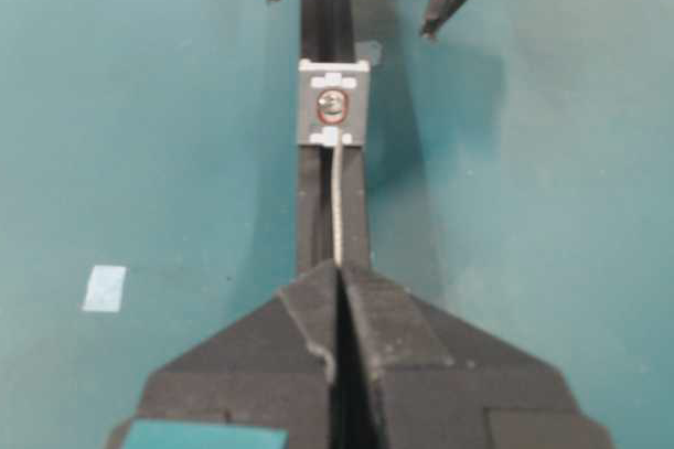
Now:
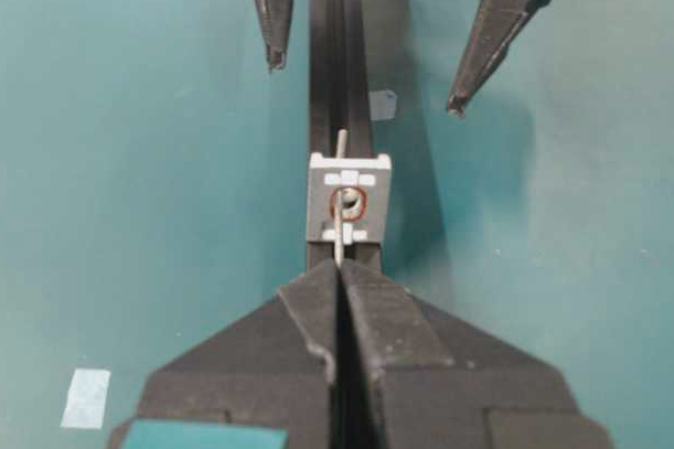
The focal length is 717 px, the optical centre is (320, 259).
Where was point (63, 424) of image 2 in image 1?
[83, 308]
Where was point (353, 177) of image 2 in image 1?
[336, 79]
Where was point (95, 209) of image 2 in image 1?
[108, 138]
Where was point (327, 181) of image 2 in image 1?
[313, 84]
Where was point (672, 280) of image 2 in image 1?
[625, 197]
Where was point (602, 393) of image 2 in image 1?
[560, 286]
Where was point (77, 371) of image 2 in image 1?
[96, 266]
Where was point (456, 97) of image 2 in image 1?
[428, 20]
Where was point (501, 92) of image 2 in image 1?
[475, 43]
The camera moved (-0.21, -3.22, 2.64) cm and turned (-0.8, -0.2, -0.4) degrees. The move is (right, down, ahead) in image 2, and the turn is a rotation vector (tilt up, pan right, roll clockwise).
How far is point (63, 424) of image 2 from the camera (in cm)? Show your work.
Same point in image 1: (83, 308)
Lens distortion: small
Without the rotation = (83, 308) rotated by (0.8, 0.2, 0.4) degrees = (86, 296)
Shift in y = 296 - 424 = -128 px
Pixels from centre = 296 - 259 = 37 px
Depth = (focal length * move down - pixels from centre * move ahead) / shift = (717 * (-3.22) - 37 * 2.64) / (-128) = (-2308.74 - 97.68) / (-128) = -2406.42 / (-128) = 18.8 cm
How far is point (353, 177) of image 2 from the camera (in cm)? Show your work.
Same point in image 1: (336, 79)
Lens distortion: small
Without the rotation = (336, 79) rotated by (0.8, 0.2, 0.4) degrees = (340, 68)
Shift in y = 68 - 177 = -109 px
Pixels from centre = 68 - 259 = -191 px
Depth = (focal length * move down - pixels from centre * move ahead) / shift = (717 * (-3.22) - (-191) * 2.64) / (-109) = (-2308.74 - (-504.24)) / (-109) = -1804.5 / (-109) = 16.6 cm
